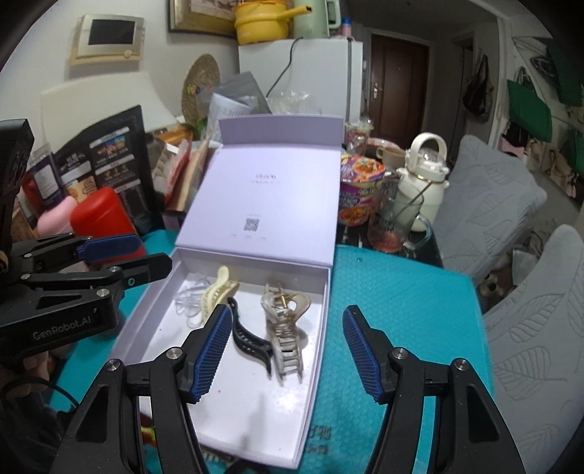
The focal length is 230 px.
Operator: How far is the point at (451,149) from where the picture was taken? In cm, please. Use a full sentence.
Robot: The estimated depth of the point at (451,149) from the camera is 200.2 cm.
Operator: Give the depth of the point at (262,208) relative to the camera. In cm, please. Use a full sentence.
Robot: In this image, the depth of the point at (262,208) is roughly 30.8 cm.
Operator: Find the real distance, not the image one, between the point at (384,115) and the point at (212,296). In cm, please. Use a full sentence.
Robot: The segment joining the point at (384,115) and the point at (212,296) has a length of 376.3 cm.
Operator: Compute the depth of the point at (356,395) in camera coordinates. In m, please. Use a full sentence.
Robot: The range from the camera to the point at (356,395) is 0.198 m.
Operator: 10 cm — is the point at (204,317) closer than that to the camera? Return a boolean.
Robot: false
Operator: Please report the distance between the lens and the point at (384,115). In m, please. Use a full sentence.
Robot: The depth of the point at (384,115) is 2.865 m.
